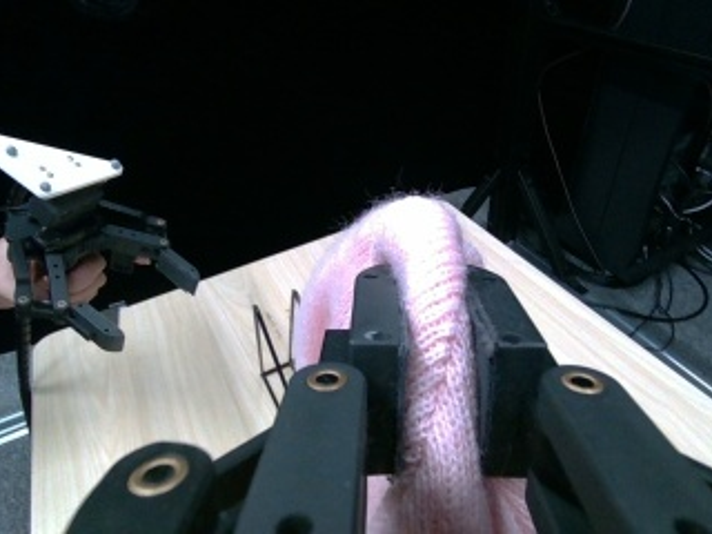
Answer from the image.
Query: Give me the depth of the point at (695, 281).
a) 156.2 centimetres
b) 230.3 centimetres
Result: a
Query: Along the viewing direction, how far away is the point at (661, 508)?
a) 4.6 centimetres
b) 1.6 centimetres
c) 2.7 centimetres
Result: a
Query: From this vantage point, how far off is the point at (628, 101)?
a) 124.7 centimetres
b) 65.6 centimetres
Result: a
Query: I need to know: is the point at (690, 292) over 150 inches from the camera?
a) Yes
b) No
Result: b
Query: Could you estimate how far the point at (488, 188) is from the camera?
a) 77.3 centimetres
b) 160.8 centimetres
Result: b
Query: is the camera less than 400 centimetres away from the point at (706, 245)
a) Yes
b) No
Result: a
